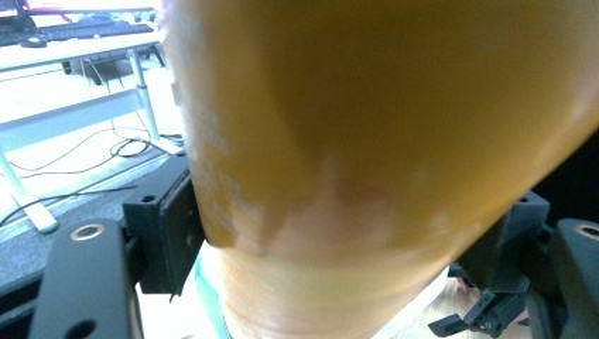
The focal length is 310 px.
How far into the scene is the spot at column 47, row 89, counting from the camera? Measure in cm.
248 cm
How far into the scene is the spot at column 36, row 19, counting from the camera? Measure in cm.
134 cm
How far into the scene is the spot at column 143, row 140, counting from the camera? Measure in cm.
208 cm
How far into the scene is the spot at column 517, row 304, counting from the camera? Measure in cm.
34 cm
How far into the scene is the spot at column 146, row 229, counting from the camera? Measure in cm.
7 cm
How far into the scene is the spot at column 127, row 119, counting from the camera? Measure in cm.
229 cm
